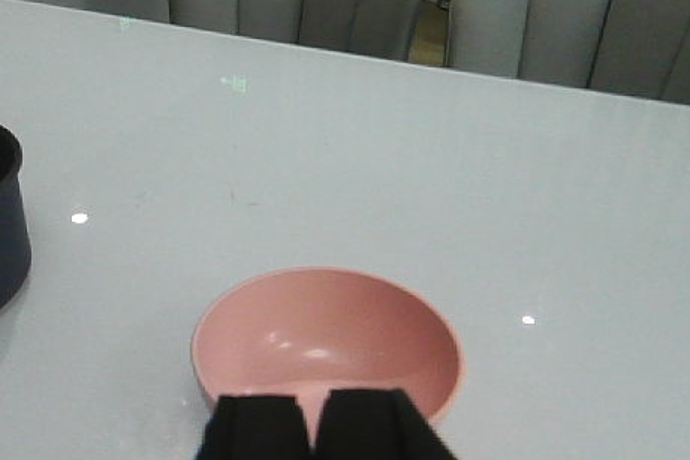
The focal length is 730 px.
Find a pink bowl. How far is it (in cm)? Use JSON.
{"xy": [301, 331], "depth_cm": 41.2}
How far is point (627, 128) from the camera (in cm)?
75.4
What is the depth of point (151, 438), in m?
0.389
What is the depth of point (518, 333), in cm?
47.3
